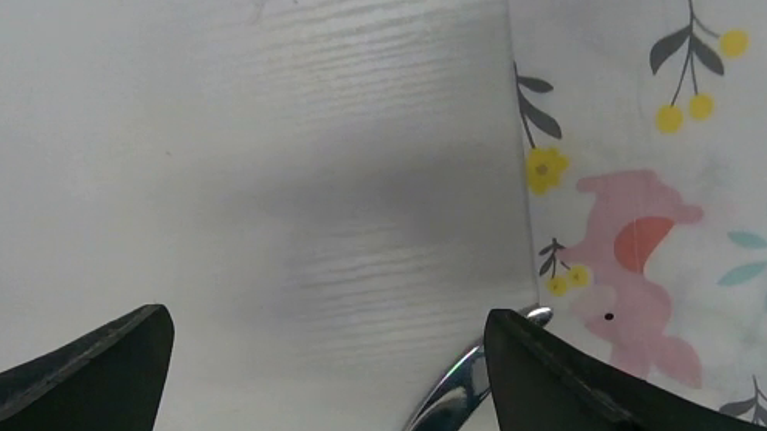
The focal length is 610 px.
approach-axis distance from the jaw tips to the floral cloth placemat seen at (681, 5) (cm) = 7.6
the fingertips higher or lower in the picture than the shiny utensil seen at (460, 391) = higher
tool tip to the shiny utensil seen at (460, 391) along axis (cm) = 1.6
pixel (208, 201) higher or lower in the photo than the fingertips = higher
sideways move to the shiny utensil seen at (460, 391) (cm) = 4.5 to the right
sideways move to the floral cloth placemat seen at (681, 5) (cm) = 9.7 to the right
